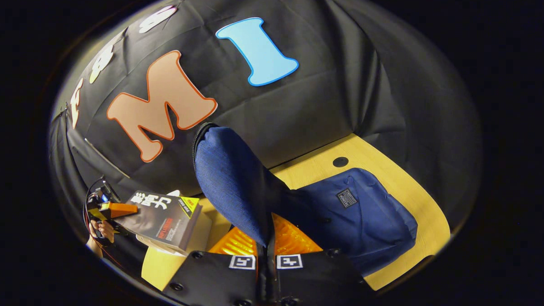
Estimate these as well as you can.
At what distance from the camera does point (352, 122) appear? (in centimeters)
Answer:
~48.2 cm.
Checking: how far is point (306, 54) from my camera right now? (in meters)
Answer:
~0.337 m.
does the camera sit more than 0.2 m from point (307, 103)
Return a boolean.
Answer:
True
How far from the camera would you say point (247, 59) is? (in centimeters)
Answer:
~32.6 cm.
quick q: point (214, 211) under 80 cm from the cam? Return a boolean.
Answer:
True
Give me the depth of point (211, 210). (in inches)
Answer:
~20.8 in.
